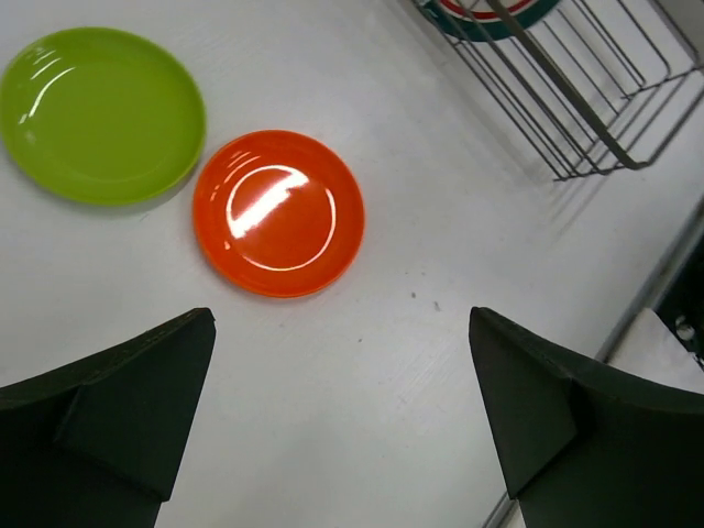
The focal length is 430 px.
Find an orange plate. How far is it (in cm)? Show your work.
Location: (279, 208)
Opposite edges: (194, 213), (363, 213)
Apparent size = 363 - 194 = 169 px
True size ~ 14.9 cm
Distance from the camera = focal length * true size / apparent size = 430 * 14.9 / 169 = 37.9 cm
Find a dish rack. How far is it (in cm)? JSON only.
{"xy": [597, 85], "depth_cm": 53.5}
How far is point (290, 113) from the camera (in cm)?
40.8
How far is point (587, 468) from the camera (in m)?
0.075
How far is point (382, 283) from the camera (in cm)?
41.3
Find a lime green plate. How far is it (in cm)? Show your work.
Location: (103, 112)
Opposite edges: (102, 29), (102, 204)
Apparent size = 204 - 29 = 175 px
True size ~ 14.7 cm
Distance from the camera = focal length * true size / apparent size = 430 * 14.7 / 175 = 36.1 cm
